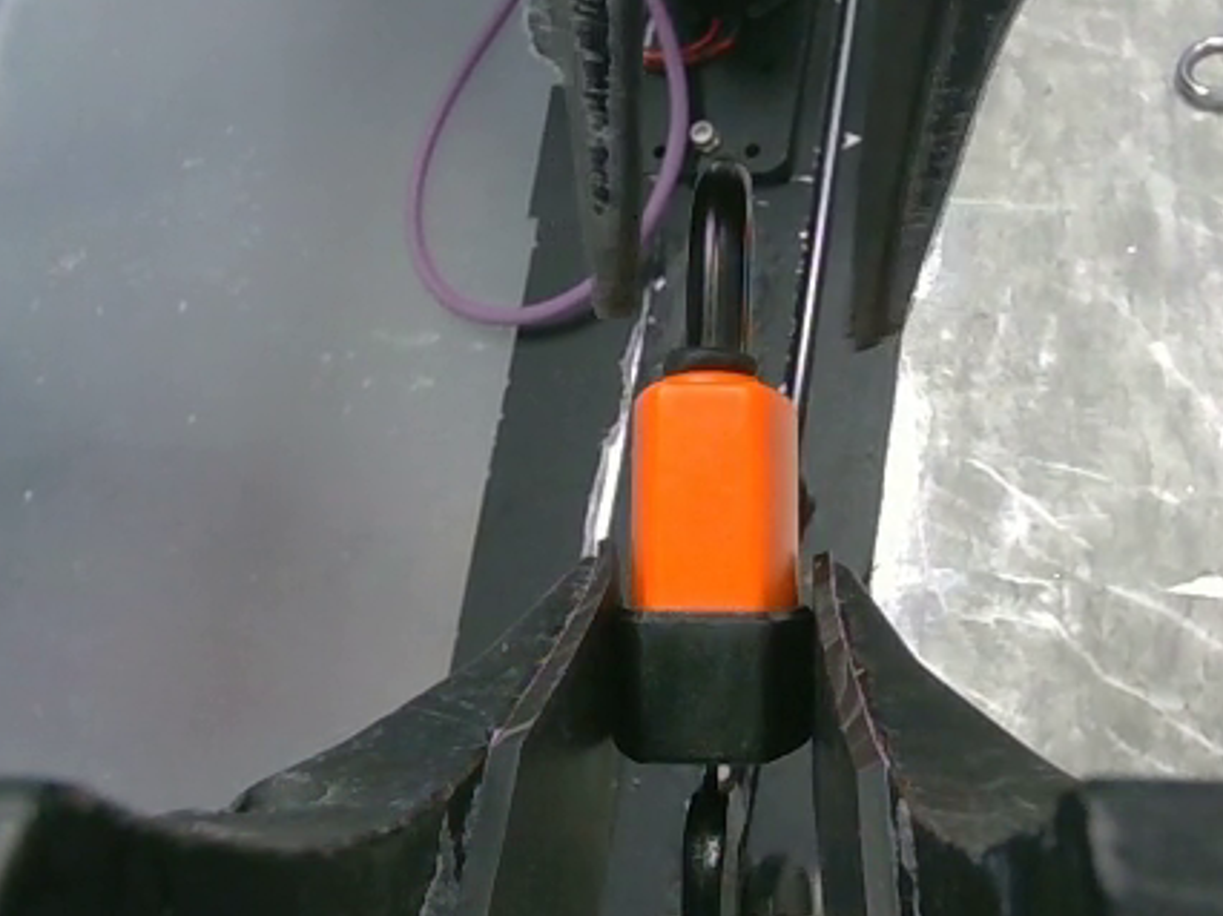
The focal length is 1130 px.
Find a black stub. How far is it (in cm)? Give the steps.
Position in the image: (719, 684)
Opposite edges: (717, 615), (717, 762)
Apparent size = 762 - 615 = 147 px
Real size ~ 1.5 cm
Distance from the camera = focal length * real size / apparent size = 1130 * 1.5 / 147 = 11.5 cm
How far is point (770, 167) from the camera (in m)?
0.454
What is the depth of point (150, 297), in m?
0.534
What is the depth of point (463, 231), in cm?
49.4
